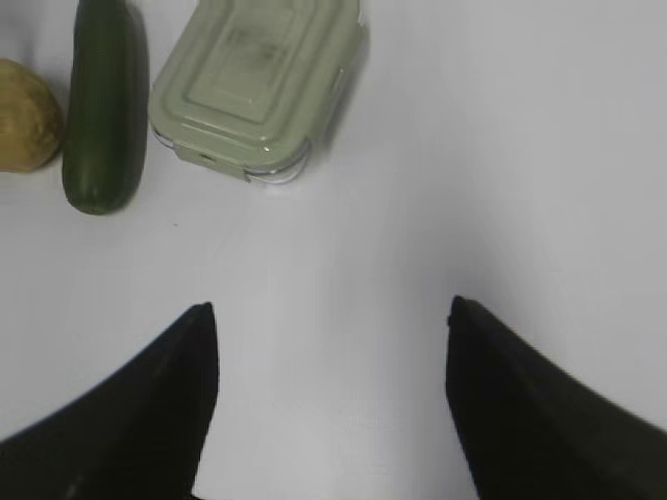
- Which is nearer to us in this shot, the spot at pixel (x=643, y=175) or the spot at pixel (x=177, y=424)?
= spot at pixel (x=177, y=424)
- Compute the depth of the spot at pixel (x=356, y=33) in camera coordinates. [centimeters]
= 32.8
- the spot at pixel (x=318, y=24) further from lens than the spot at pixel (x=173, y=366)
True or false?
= True.
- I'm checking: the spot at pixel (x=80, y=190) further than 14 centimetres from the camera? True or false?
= True.
